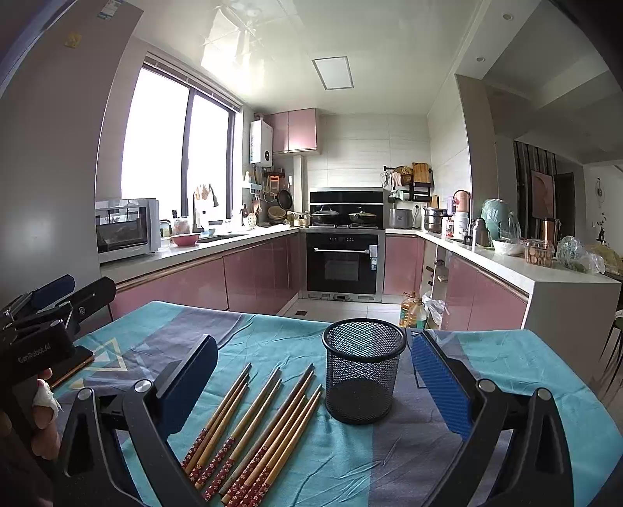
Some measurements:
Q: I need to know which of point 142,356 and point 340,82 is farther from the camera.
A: Point 340,82.
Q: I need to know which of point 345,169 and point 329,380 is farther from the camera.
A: Point 345,169.
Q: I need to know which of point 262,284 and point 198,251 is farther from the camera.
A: Point 262,284.
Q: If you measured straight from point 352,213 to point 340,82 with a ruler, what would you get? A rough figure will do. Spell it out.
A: One hundred forty-two centimetres.
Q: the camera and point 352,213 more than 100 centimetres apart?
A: Yes.
